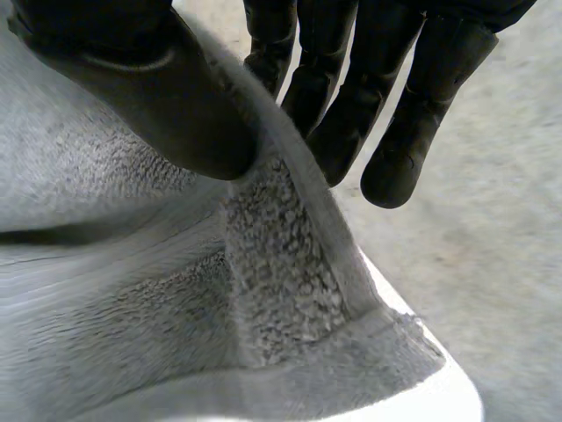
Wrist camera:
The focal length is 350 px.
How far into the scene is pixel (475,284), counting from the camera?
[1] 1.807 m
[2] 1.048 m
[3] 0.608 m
3
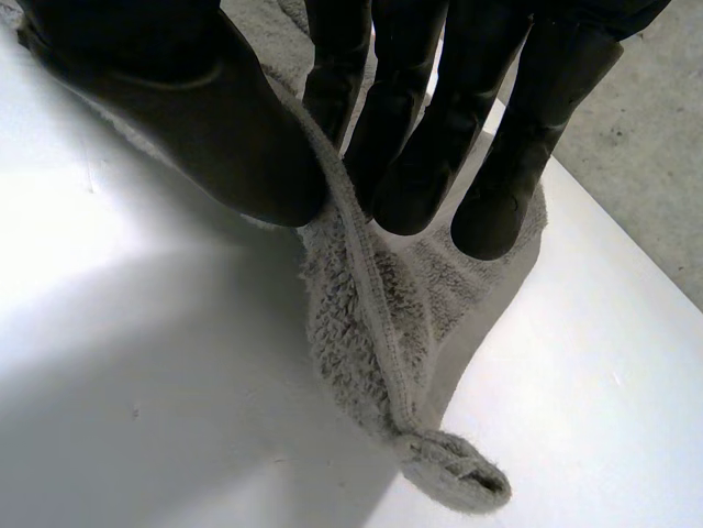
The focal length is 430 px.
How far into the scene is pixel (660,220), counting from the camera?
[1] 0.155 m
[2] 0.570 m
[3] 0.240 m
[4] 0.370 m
2
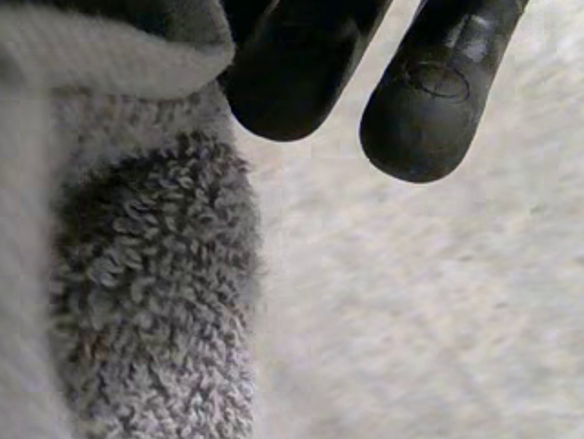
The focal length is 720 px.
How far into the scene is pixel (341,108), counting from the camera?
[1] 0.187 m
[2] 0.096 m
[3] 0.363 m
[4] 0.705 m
4
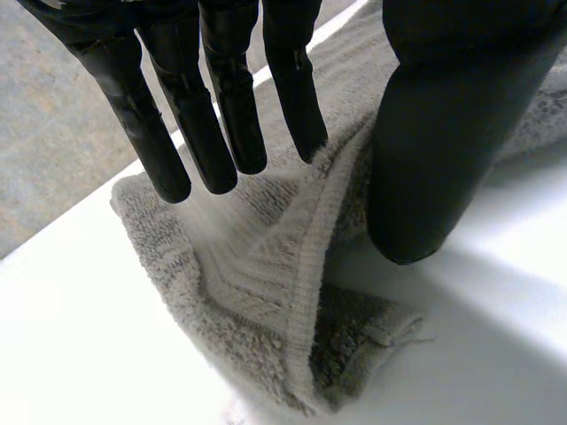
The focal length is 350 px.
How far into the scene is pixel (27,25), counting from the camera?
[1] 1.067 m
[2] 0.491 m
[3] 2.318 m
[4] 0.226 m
2
